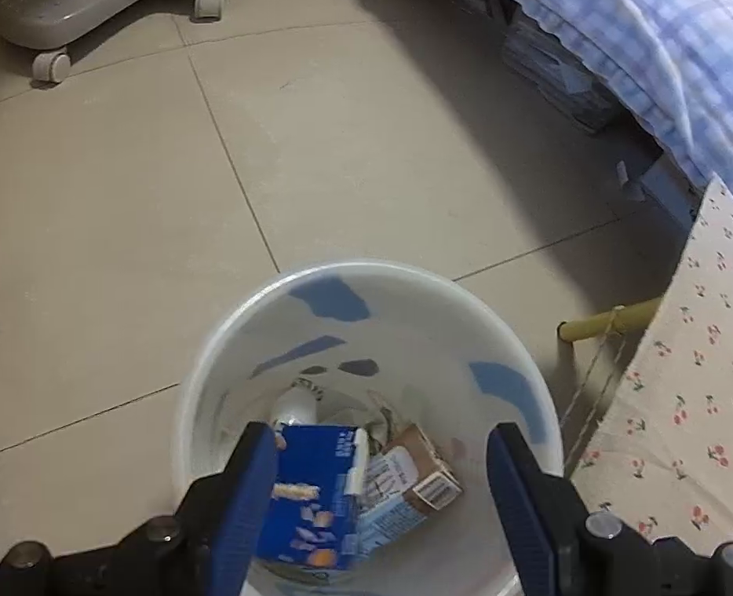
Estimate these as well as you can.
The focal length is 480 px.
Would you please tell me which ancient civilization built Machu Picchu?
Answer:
The Inca
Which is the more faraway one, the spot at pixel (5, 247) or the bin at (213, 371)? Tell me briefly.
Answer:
The spot at pixel (5, 247) is the more distant one.
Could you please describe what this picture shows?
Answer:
A gripper's two dark fingers reach over a white bin holding discarded boxes on a beige tiled floor, with checked and cherry-print fabrics to the right.
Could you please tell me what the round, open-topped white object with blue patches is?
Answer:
A trash bin
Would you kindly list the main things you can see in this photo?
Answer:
Bin, discarded boxes, gripper fingers, checked fabric, cherry-print cloth, tiled floor
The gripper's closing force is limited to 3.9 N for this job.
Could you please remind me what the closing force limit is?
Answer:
3.9 N
